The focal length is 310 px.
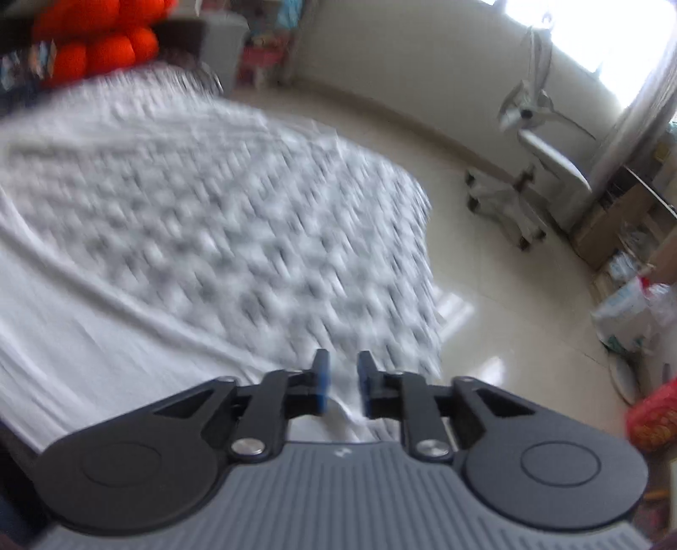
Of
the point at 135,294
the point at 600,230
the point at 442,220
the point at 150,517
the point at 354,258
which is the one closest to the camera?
the point at 150,517

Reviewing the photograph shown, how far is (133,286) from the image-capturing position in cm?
18.1

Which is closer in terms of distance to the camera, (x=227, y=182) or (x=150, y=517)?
(x=150, y=517)

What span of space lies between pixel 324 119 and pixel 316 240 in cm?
157.5

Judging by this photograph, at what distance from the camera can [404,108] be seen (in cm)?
183.6

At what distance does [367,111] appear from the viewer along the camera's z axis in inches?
75.12

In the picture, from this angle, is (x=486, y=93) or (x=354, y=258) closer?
(x=354, y=258)

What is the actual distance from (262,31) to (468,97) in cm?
136.4

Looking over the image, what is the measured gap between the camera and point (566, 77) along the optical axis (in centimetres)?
124.2

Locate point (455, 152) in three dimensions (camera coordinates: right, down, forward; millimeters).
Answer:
(788, -868, 1912)

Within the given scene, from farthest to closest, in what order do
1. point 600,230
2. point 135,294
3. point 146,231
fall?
1. point 600,230
2. point 146,231
3. point 135,294

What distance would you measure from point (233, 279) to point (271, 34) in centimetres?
200.2

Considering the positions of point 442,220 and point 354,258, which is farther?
point 442,220

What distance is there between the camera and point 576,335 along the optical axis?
3.431 ft

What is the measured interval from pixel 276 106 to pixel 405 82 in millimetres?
860

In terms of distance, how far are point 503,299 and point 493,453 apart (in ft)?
3.650

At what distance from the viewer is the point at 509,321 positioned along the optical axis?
0.948 m

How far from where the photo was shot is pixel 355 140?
1505mm

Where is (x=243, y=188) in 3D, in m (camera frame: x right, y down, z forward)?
(-0.092, -0.088, 0.283)

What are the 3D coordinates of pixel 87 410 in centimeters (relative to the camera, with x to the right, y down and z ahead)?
(-13.9, 7.1, 12.0)

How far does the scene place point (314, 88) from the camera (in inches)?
74.37

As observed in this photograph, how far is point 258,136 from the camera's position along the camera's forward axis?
36.4 centimetres

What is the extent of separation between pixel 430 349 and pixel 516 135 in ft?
4.192
